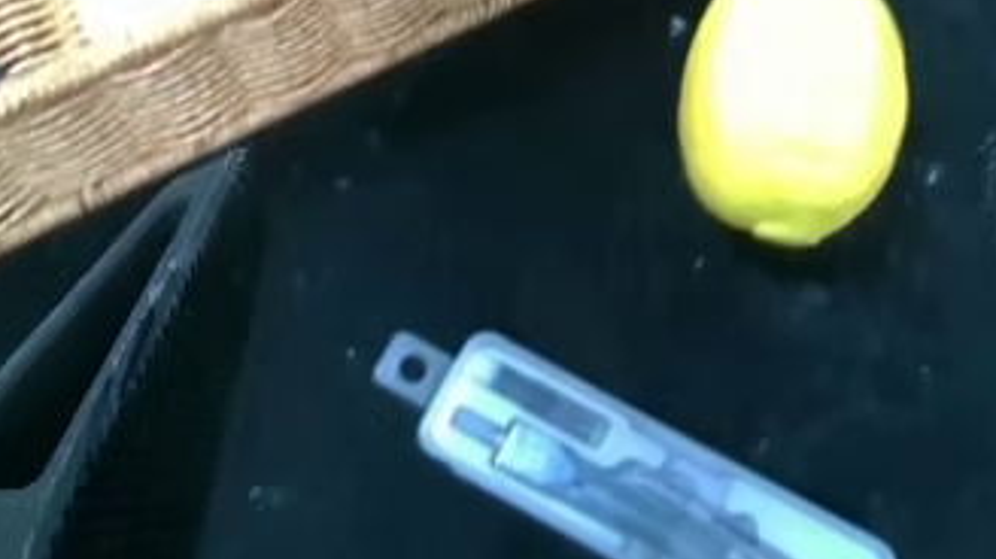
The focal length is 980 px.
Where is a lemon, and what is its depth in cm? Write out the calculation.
Pixel: (797, 74)
Edge pixels: (681, 97), (906, 97)
Apparent size = 906 - 681 = 225 px
Physical size ≈ 5.8 cm
Depth = focal length * physical size / apparent size = 980 * 5.8 / 225 = 25.3 cm
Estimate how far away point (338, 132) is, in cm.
30.3
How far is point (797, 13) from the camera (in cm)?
25.4
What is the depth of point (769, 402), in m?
0.275
